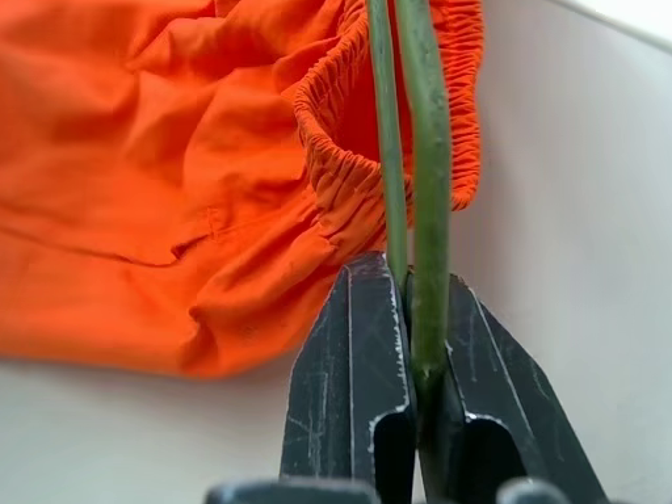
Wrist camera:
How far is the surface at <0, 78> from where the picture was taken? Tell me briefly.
Estimated at 0.233 m.
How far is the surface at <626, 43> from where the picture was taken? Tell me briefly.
Estimated at 0.207 m.
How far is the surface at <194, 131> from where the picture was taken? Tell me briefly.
Estimated at 0.197 m.
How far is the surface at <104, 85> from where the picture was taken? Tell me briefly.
Estimated at 0.232 m.
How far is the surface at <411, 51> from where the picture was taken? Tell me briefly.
Estimated at 0.062 m.
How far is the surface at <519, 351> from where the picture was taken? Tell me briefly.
Estimated at 0.067 m.
